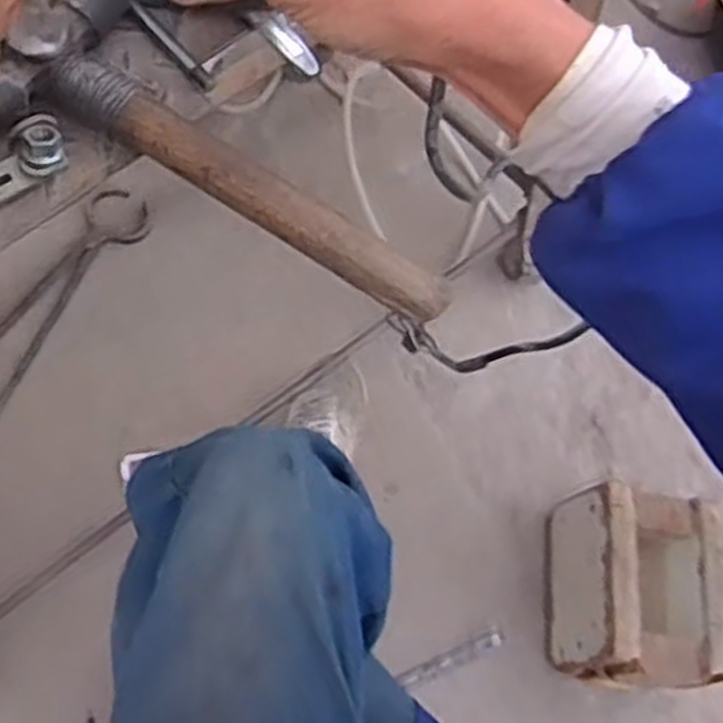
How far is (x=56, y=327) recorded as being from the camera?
1325mm

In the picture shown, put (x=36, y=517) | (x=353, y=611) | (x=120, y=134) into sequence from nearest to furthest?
(x=120, y=134)
(x=353, y=611)
(x=36, y=517)

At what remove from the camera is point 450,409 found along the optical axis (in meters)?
1.351

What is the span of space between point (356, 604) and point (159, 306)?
0.809 m

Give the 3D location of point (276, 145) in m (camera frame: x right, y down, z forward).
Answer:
(-0.136, -0.345, 1.487)

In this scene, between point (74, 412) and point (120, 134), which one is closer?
point (120, 134)

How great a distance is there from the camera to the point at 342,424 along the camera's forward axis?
3.813 feet

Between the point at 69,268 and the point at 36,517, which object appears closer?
the point at 36,517

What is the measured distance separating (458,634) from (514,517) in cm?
18.1

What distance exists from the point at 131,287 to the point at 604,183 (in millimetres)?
1100

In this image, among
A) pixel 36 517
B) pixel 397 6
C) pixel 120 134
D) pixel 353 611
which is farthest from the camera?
pixel 36 517

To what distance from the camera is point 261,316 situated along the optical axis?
1.354 meters

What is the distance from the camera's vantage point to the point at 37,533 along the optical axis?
1219mm

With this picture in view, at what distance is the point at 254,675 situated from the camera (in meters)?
0.567

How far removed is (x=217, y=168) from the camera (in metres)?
0.544

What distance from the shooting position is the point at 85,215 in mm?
1378

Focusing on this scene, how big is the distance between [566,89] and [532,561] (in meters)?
1.099

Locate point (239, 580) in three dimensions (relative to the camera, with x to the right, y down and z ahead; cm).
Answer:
(-7.5, 13.2, 57.6)

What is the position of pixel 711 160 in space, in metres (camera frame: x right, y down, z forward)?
(0.114, -0.067, 0.330)

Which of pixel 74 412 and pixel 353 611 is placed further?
pixel 74 412

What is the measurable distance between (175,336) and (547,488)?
1.898 ft

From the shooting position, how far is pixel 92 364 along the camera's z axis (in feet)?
4.317

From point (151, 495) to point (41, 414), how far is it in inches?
25.94
